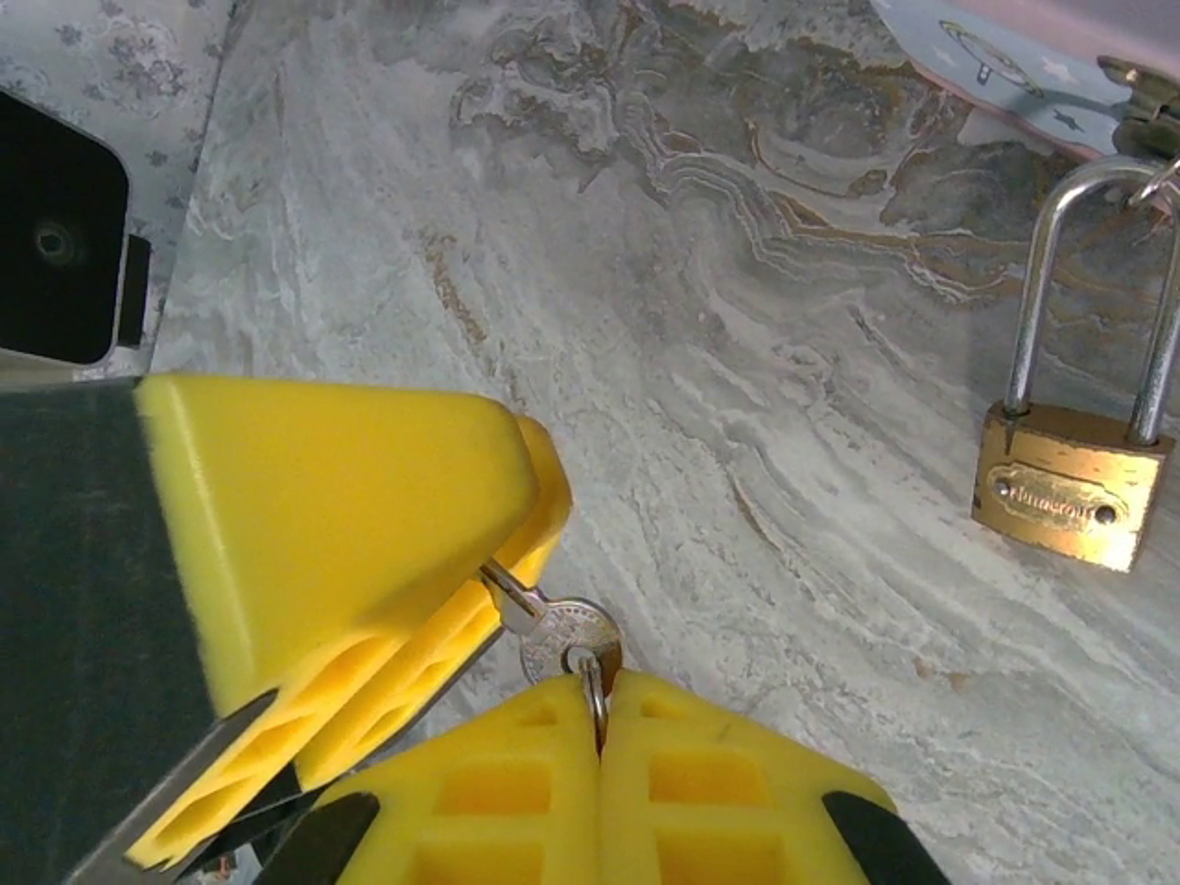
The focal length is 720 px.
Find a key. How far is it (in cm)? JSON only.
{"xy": [555, 627], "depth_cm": 9.8}
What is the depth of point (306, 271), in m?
0.39
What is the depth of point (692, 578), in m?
0.21
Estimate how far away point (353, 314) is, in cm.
34.8
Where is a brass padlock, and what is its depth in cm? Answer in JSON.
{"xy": [1066, 478], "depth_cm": 13.2}
